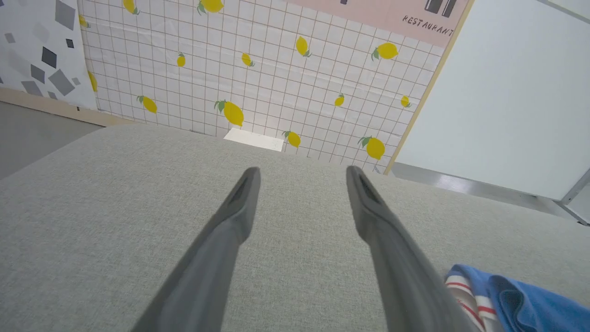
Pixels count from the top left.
[request] What is the depth separation between the surface at x=89, y=201 and the surface at x=423, y=243, the farther of the two in cm?
[reply] Approx. 4.4 cm.
[request] Could you figure out which of the surface at x=211, y=251 and the surface at x=498, y=230 is farther away?
[reply] The surface at x=498, y=230.
[request] Find the garment. Give the pixel, then the depth in cm.
[reply] x=520, y=299, 18.2 cm
[request] Point to a lemon-patterned tiled wall.
[reply] x=258, y=69
